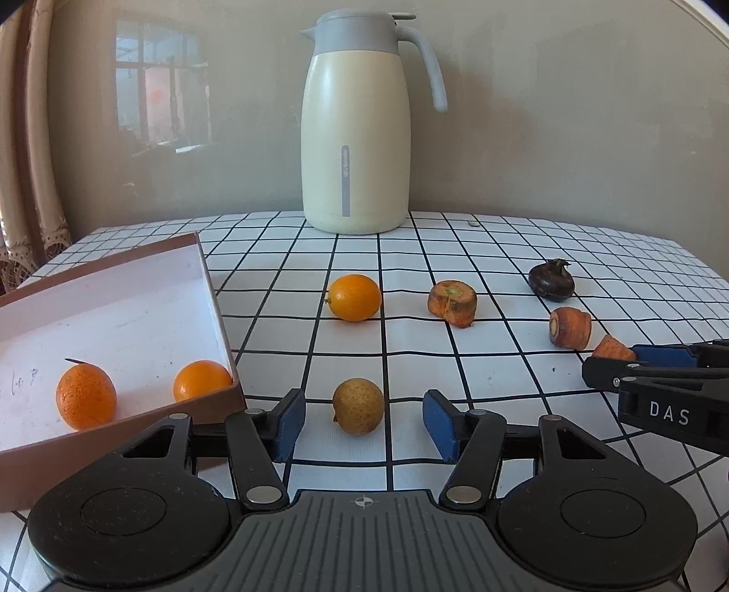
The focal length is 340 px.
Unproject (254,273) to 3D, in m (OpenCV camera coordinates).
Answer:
(-0.107, -0.040, 0.317)

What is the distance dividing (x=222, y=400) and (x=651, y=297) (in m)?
0.423

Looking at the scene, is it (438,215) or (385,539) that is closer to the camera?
(385,539)

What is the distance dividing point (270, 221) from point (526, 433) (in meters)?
0.432

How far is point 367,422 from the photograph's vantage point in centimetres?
15.5

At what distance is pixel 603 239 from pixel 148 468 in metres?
0.588

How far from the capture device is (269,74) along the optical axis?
398mm

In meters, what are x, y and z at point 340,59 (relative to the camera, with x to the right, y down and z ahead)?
(-0.026, -0.274, 0.291)

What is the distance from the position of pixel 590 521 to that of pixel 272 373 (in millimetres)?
187

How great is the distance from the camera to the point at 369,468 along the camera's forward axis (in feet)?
0.487

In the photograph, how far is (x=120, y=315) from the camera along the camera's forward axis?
24.6 cm

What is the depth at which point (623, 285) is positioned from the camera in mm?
308

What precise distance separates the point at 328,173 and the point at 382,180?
0.062 m

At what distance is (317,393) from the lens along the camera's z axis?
0.625ft

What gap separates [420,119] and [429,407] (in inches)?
17.46

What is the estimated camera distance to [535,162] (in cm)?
45.7

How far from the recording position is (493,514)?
2.19 inches

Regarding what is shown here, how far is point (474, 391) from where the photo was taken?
190 millimetres

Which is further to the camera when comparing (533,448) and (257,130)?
(257,130)

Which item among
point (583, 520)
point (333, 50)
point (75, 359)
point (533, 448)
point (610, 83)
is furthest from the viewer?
point (610, 83)

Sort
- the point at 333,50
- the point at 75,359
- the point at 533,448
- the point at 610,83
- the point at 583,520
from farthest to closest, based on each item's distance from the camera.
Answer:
the point at 610,83, the point at 333,50, the point at 75,359, the point at 533,448, the point at 583,520

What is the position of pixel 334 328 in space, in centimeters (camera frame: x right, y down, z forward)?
(-2.1, 1.0, 24.3)

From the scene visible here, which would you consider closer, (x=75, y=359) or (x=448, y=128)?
(x=75, y=359)
